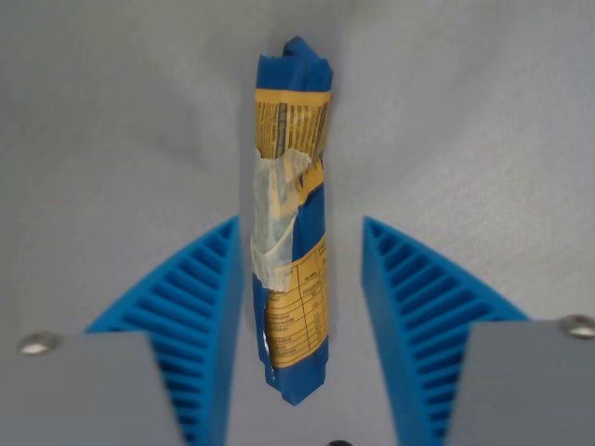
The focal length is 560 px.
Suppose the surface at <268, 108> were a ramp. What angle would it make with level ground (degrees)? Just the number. 53
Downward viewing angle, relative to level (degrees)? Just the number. 68
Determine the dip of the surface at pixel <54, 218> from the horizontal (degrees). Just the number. 0
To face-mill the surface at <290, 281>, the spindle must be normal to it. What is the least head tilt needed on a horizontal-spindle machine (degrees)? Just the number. 55
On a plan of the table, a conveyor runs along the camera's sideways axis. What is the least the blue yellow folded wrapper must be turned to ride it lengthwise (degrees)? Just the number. 89
